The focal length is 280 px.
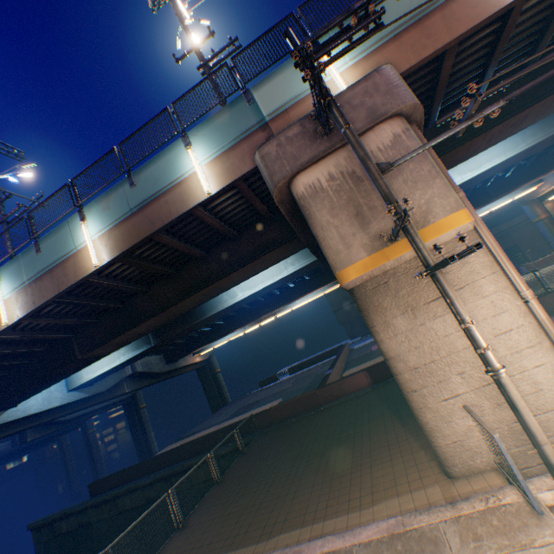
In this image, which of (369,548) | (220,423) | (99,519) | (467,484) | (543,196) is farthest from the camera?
(543,196)

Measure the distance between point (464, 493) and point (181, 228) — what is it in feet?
35.5

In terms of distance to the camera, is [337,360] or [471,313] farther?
[337,360]

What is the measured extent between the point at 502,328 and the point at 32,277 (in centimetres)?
1542

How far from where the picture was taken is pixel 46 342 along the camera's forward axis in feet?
48.1

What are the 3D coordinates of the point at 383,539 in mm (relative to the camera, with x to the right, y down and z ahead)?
(1931, 4746, 5004)

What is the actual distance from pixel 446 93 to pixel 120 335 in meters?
17.1

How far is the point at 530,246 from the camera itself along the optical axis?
40625 mm

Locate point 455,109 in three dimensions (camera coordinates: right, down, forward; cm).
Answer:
(644, -604, 998)

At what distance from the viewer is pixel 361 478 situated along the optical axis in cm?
721

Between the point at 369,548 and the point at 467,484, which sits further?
the point at 467,484

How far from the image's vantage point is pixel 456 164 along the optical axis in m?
11.7

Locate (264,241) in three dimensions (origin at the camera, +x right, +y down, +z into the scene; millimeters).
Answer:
(-544, -1557, 12008)

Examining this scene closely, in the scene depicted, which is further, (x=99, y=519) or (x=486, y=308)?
(x=99, y=519)

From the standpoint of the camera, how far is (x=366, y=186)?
22.3 ft

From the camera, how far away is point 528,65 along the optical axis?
9516 mm

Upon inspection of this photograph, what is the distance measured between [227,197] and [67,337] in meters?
11.8

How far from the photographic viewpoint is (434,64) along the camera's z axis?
8.24 meters

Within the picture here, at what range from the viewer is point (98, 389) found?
2352 centimetres

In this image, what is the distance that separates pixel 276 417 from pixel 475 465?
475 inches

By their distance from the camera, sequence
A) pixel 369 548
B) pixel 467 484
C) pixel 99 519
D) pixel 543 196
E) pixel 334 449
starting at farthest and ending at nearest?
pixel 543 196
pixel 99 519
pixel 334 449
pixel 467 484
pixel 369 548

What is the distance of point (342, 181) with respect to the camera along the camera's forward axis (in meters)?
7.00

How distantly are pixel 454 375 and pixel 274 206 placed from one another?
8.56m
